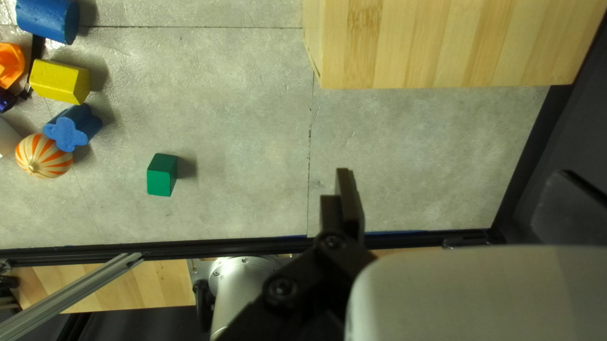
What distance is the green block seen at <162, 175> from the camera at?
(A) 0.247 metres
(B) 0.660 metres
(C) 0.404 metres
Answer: (C) 0.404 metres
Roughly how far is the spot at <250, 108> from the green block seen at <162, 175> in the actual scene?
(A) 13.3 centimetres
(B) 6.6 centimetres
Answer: (A) 13.3 centimetres
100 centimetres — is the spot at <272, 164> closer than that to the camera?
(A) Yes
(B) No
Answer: (A) Yes
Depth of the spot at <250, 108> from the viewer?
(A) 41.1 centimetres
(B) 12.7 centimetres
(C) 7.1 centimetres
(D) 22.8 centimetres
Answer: (A) 41.1 centimetres
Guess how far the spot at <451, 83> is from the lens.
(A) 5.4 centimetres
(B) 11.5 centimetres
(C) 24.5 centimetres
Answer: (C) 24.5 centimetres
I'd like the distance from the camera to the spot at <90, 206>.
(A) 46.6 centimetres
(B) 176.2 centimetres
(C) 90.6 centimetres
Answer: (A) 46.6 centimetres
